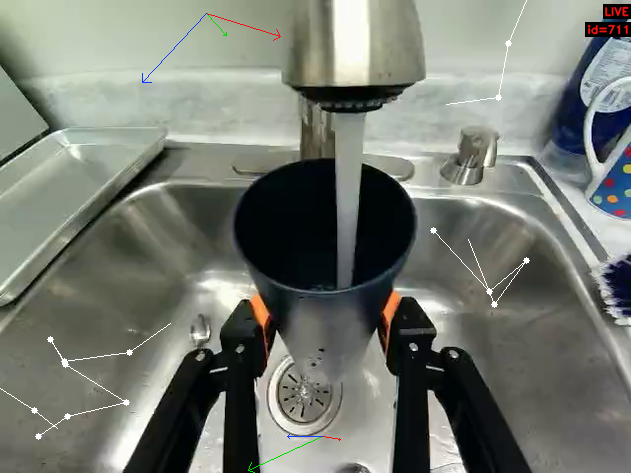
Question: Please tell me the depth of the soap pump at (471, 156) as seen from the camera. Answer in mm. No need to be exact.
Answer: 289 millimeters

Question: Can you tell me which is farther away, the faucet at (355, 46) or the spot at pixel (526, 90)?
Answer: the spot at pixel (526, 90)

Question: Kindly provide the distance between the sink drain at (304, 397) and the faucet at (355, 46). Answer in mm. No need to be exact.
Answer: 407 millimeters

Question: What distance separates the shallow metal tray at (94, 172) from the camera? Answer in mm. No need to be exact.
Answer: 363 millimeters

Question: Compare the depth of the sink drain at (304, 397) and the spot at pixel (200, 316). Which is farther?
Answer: the spot at pixel (200, 316)

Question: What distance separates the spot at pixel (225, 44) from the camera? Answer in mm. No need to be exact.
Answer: 327 millimeters

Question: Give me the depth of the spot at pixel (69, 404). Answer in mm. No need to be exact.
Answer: 266 millimeters

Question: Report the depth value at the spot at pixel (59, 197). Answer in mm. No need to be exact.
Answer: 324 millimeters

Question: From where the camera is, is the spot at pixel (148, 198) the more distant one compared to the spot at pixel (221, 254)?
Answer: no

